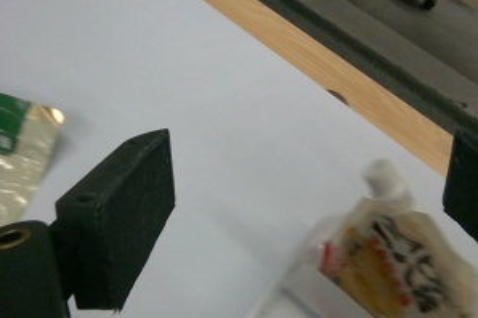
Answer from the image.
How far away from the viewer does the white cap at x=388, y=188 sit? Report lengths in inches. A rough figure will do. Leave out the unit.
7
